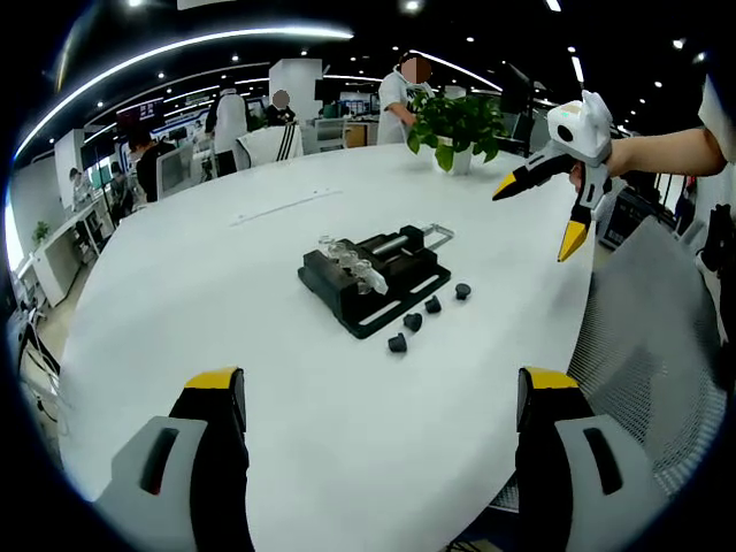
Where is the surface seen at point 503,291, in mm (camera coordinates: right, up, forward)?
(166, -30, 288)

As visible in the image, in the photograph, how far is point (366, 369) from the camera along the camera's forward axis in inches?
7.98

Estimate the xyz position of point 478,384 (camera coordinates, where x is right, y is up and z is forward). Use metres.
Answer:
(0.091, -0.103, 0.185)

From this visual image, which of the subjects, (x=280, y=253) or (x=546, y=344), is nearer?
(x=546, y=344)

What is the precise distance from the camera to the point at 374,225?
1.423 ft

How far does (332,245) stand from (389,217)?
0.710ft

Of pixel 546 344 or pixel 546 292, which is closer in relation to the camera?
pixel 546 344

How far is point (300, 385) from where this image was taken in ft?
0.609

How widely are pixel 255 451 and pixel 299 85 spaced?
17.093 ft

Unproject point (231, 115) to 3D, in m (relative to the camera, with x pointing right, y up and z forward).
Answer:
(-1.211, 1.282, 1.476)

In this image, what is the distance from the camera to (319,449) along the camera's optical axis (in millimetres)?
140

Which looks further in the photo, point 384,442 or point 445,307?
point 445,307

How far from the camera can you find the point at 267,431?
146mm

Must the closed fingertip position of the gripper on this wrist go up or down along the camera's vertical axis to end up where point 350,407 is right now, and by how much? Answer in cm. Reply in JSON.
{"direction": "down", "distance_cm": 5.3}

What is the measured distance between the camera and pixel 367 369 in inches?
7.98

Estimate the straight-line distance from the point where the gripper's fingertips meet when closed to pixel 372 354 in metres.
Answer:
0.103

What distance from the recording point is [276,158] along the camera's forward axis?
1008 millimetres

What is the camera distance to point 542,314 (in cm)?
25.1

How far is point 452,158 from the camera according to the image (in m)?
0.712

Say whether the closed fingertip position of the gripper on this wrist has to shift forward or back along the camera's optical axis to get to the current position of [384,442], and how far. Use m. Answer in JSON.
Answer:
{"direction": "forward", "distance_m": 0.032}

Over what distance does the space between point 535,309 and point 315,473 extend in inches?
11.57

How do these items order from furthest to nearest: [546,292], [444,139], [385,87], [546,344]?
1. [385,87]
2. [444,139]
3. [546,292]
4. [546,344]

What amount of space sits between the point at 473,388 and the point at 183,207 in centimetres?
87.3

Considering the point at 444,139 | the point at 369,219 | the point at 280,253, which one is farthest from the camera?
the point at 444,139

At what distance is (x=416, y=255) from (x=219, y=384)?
0.266 meters

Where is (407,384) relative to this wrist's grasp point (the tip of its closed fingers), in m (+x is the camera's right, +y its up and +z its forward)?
(0.023, -0.040, 0.074)

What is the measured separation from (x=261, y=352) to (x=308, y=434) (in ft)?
0.318
